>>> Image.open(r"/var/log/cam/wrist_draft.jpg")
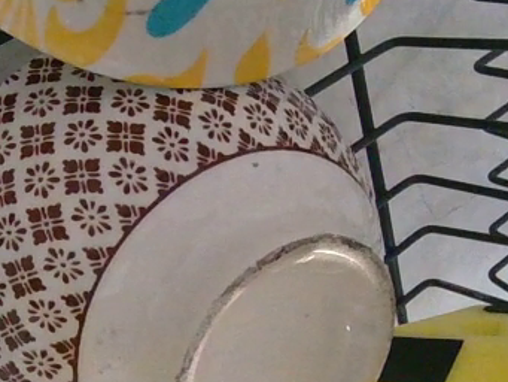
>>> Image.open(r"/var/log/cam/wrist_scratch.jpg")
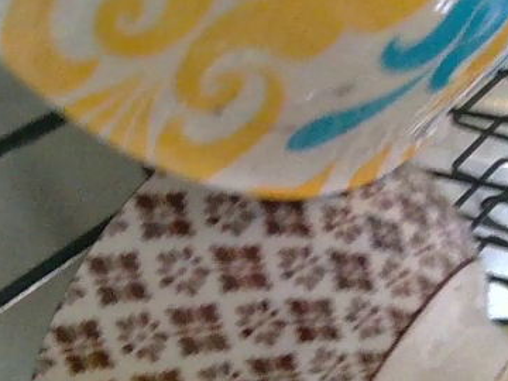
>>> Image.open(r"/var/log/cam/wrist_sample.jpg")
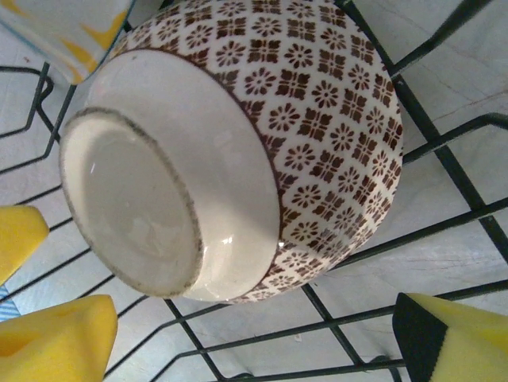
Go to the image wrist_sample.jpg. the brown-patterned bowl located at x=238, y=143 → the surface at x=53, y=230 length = 323 mm
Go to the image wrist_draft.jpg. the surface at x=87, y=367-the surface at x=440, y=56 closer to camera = The surface at x=87, y=367
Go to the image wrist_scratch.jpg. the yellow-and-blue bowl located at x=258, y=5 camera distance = 57 mm
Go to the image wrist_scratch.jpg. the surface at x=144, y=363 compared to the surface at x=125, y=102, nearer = The surface at x=125, y=102
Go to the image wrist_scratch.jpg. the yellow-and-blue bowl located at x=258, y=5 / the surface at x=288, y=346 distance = 50 mm
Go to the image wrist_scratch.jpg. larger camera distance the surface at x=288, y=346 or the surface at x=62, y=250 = The surface at x=62, y=250
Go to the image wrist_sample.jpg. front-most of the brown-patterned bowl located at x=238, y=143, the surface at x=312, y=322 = The brown-patterned bowl located at x=238, y=143
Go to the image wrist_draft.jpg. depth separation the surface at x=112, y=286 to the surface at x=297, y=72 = 115 mm
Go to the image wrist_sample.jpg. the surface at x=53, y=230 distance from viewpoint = 318 mm
